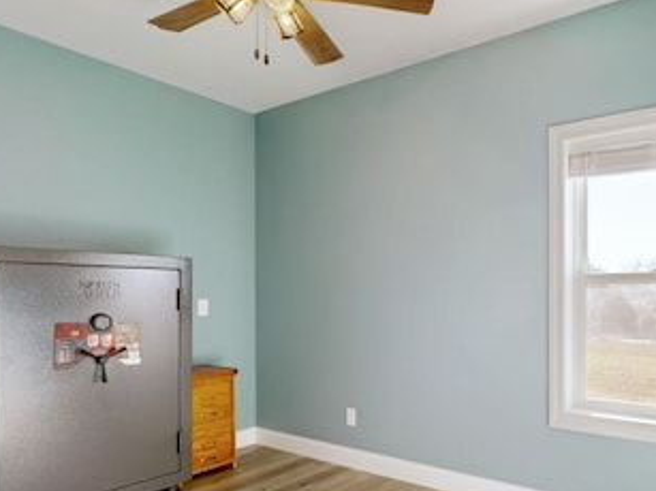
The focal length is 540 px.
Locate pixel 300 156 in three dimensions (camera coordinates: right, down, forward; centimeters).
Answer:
(-15, -62, 409)

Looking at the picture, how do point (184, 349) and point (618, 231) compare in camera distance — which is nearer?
point (618, 231)

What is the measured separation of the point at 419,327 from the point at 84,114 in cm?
237

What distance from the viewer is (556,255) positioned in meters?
2.58

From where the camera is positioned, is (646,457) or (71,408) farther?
(71,408)

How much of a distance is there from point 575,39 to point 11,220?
10.4ft

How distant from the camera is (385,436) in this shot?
3331 millimetres

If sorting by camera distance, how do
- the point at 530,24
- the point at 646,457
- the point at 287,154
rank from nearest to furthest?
the point at 646,457 → the point at 530,24 → the point at 287,154

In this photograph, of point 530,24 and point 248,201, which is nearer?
point 530,24

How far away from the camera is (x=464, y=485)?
288cm

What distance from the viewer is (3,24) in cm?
343

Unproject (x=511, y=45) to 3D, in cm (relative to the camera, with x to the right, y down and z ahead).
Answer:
(102, -108, 288)

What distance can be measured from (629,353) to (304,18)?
6.92ft

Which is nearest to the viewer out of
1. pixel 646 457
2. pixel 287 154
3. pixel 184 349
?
pixel 646 457

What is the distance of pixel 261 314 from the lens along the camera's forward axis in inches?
169

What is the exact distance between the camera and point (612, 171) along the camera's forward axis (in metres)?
2.48

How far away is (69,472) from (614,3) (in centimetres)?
350

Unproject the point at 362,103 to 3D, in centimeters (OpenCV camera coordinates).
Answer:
(27, -93, 369)

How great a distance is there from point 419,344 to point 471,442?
0.66 m

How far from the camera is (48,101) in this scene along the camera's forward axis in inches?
141

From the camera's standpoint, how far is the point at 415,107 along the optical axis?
11.0ft

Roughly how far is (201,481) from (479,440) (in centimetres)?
176

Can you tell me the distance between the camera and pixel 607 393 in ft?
7.91
